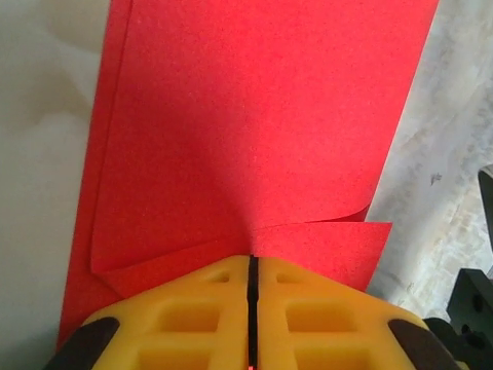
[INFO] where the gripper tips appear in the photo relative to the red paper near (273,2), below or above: Below.
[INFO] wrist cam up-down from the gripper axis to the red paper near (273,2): Up by 0.060 m.
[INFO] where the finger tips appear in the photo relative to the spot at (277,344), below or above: Above.
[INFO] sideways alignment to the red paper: Right by 0.004 m.
